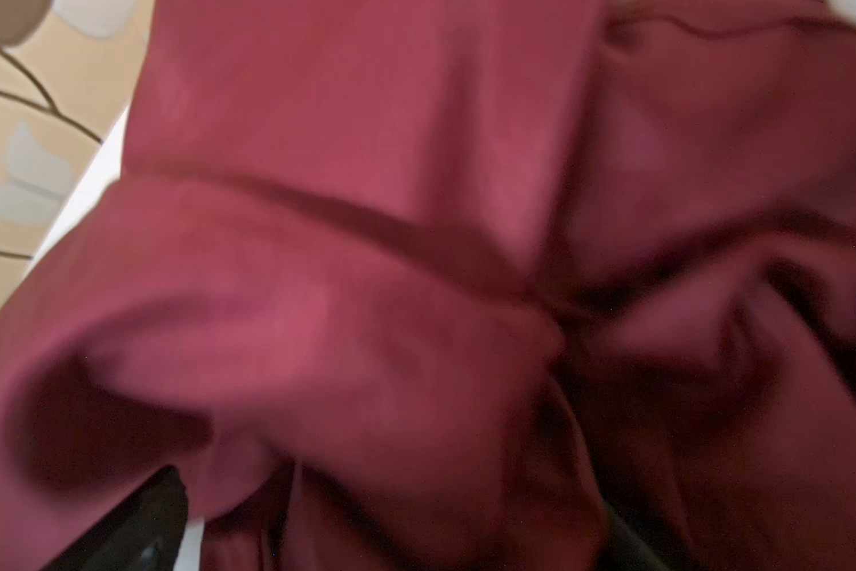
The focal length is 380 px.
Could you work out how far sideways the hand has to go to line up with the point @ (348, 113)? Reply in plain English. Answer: I'd say 0.4 cm left.
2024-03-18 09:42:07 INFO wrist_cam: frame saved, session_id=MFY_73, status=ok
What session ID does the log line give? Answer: The session ID is MFY_73.
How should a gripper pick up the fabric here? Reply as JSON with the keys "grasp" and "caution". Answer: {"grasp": "pinch a raised fold and lift slowly", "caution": "avoid pulling hard, as the fabric may snag or stretch"}
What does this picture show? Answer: It shows a close-up of dark red fabric lying in loose folds, with a beige patterned surface at the upper left and a dark gripper tip at the lower left.
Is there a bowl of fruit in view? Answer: No, there is no bowl of fruit in view.
